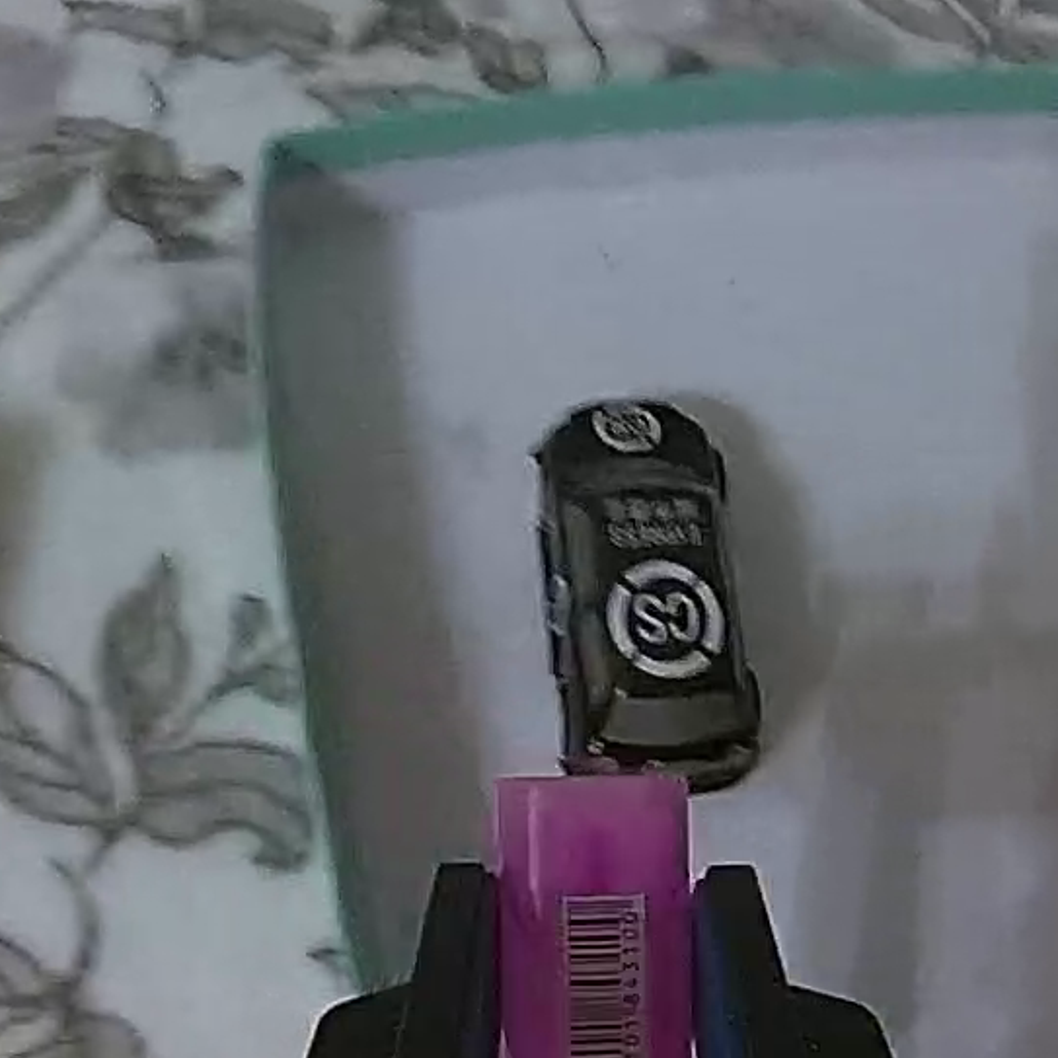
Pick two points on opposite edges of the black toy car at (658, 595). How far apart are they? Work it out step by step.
Real span ≈ 3.0 cm
Endpoints: (547, 608), (735, 587)
Span in the image = sqrt((735 - 547)^2 + (608 - 587)^2) = 189 px
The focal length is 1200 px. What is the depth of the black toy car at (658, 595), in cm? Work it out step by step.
Distance = focal length * real span / span in the image = 1200 * 3.0 / 189 = 19.0 cm
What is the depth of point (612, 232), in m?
0.253
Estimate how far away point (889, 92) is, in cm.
25.0
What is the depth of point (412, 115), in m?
0.228
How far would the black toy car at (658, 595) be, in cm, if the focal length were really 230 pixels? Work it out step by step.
Distance = focal length * real span / span in the image = 230 * 3.0 / 189 = 3.7 cm
